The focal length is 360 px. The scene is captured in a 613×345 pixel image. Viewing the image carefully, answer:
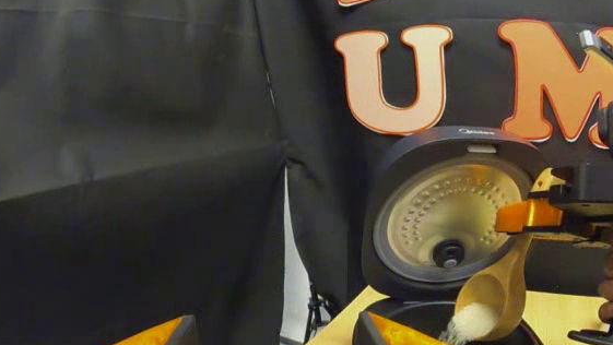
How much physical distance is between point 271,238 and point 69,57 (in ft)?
2.855

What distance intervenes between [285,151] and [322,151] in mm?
124

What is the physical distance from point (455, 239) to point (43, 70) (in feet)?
2.415

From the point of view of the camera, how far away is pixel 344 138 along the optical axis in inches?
42.10

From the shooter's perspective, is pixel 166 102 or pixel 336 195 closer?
pixel 166 102

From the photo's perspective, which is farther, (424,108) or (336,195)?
(336,195)

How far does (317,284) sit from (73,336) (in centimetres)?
89.0

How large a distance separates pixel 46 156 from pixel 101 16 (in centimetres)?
36.3

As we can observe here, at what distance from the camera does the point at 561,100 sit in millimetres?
620

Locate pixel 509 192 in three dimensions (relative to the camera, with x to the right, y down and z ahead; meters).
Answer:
(0.243, 0.027, 0.365)

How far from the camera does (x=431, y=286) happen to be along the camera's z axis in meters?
0.443

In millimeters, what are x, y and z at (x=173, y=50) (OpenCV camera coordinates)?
(-319, -341, 761)

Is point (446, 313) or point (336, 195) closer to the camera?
point (446, 313)

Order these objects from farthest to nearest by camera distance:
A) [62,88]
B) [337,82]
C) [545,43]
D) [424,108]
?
[337,82] > [424,108] > [545,43] > [62,88]

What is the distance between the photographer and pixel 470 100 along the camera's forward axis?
2.513 feet

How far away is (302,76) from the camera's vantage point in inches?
42.28

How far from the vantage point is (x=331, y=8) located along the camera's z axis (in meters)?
0.954

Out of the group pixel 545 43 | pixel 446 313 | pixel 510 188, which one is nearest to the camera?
pixel 510 188

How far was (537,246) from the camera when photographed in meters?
0.729

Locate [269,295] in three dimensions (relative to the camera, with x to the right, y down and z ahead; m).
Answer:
(-0.123, 0.494, 1.160)

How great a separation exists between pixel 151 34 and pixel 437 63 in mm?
702

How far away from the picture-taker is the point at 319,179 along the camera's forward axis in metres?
1.136

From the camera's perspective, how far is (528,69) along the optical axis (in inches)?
25.74
